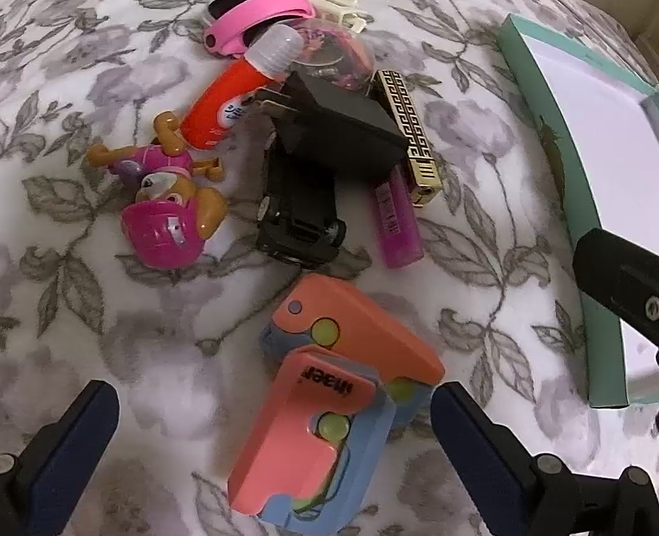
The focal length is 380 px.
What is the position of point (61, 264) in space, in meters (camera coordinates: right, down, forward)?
(-0.128, -0.002, 0.148)

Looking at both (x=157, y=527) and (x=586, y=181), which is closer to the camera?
(x=157, y=527)

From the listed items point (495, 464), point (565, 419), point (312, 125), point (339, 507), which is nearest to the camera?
point (495, 464)

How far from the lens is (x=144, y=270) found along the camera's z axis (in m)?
0.15

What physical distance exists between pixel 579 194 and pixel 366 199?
0.13 metres

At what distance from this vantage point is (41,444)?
0.06 meters

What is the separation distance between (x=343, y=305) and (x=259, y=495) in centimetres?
7.7

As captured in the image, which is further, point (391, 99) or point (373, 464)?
point (391, 99)

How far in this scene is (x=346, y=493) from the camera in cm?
11.6

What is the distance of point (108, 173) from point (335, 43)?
5.58 inches

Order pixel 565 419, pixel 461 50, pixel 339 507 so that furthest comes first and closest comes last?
pixel 461 50 → pixel 565 419 → pixel 339 507

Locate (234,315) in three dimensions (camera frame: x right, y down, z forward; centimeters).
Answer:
(-4.0, 2.0, 15.4)

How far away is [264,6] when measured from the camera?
0.537 ft

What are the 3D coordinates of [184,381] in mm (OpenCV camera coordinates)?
(-59, 47, 142)

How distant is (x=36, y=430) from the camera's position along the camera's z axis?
0.394ft

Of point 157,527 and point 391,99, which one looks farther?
point 391,99

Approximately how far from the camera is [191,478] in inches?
5.06

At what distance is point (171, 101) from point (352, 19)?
0.438ft

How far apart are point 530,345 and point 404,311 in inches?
2.89

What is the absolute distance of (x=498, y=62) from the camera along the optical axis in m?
0.24

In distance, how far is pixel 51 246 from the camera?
0.491ft

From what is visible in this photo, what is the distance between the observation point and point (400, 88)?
0.19m

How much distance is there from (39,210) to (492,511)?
0.757ft
